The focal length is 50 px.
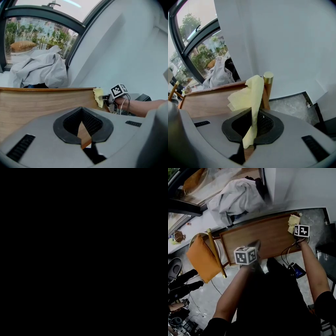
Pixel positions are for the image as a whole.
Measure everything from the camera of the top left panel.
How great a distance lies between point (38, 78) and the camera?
29.0cm

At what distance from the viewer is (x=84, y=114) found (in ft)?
0.304

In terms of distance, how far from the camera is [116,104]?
0.246m

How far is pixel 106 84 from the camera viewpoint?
0.422 meters

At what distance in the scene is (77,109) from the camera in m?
0.095

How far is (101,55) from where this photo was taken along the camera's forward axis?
1.302 feet

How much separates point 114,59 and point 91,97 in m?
0.359

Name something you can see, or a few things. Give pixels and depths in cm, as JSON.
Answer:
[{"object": "cloth", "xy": [97, 96], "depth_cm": 37.2}]

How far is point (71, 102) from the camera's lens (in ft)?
0.780

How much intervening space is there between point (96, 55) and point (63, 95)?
378 mm

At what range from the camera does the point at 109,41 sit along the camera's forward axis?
0.304 metres

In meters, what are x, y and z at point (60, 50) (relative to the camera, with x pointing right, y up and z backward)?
(-0.354, 0.514, -0.614)

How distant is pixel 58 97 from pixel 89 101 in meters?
0.194

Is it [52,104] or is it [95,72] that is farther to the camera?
[95,72]

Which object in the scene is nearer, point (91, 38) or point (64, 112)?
point (64, 112)

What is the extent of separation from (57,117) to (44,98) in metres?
0.172

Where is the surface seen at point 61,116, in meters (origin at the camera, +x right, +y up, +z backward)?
(-0.034, -0.051, -0.063)
